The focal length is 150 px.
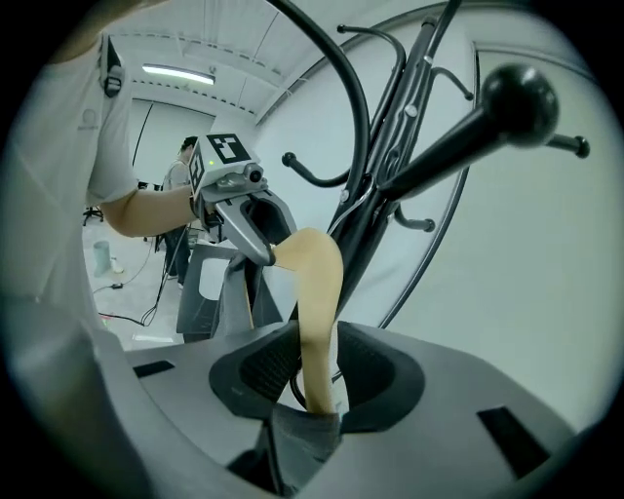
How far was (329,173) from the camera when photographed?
0.649m

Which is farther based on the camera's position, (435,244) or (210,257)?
(210,257)

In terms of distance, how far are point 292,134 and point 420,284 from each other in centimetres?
143.2

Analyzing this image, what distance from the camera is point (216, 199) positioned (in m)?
0.153

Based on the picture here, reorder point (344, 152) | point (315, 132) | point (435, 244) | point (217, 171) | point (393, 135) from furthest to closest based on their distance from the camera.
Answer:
point (315, 132), point (344, 152), point (435, 244), point (217, 171), point (393, 135)

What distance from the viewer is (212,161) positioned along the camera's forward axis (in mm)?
134

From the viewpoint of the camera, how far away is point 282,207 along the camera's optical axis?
21.2cm

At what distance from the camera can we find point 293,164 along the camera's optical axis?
0.182 m

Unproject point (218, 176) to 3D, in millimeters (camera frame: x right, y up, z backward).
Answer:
(-116, 88, -152)

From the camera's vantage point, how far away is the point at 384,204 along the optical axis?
12.0cm

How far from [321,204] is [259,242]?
541mm

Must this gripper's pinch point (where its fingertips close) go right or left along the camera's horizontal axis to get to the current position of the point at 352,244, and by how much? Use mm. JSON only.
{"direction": "right", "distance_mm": 44}

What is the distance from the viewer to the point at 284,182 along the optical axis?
1030mm

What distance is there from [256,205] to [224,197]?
0.049 meters

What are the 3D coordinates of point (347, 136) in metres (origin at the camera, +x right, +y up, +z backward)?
(0.160, 0.523, -0.584)

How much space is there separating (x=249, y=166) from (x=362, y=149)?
145mm

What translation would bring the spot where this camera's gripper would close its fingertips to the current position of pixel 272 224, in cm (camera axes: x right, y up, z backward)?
(-5.5, 8.9, -10.9)

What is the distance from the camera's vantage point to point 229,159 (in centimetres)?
15.1

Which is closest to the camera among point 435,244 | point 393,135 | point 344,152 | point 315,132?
point 393,135

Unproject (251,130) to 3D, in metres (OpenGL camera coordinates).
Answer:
(-1.685, 3.206, -3.172)

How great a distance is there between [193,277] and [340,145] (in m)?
1.018

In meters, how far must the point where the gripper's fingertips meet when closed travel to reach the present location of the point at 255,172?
0.188

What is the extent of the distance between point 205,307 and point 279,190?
36.02 inches

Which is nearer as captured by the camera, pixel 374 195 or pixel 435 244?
pixel 374 195

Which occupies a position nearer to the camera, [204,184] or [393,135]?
[393,135]

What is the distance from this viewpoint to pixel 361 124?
0.101 m
